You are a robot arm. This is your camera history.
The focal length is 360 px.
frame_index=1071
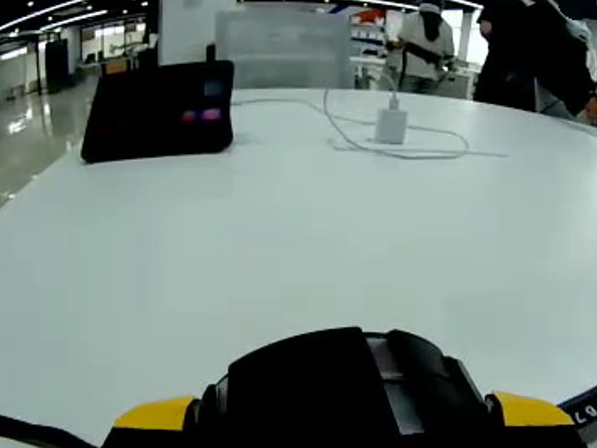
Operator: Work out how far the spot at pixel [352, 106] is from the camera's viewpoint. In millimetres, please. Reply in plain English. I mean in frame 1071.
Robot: 809 millimetres from the camera.
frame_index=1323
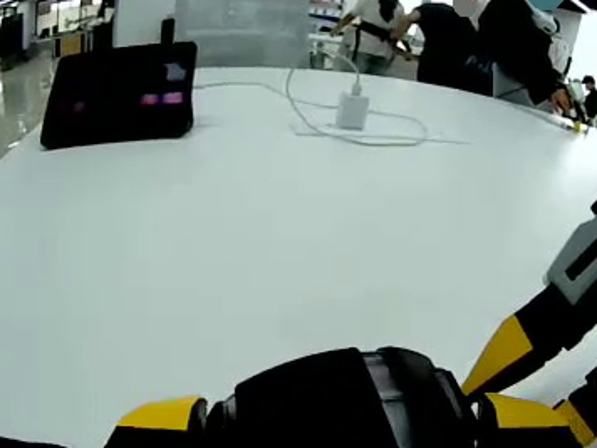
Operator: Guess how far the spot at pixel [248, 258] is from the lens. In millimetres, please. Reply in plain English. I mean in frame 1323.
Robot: Estimated at 261 millimetres.
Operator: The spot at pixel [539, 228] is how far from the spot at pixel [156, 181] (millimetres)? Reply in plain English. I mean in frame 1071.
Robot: That's roughly 431 millimetres.
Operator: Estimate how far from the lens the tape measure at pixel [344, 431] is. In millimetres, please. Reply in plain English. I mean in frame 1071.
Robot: Around 65 millimetres.
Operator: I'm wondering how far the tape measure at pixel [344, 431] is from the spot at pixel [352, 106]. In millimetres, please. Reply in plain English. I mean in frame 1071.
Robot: The distance is about 820 millimetres.
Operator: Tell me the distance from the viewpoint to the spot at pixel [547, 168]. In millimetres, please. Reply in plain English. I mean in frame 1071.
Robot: Looks like 496 millimetres.
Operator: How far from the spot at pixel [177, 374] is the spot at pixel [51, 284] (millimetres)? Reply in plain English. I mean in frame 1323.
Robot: The distance is about 132 millimetres.
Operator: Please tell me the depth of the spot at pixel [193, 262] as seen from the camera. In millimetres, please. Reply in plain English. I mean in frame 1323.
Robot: Somewhere near 253 millimetres.
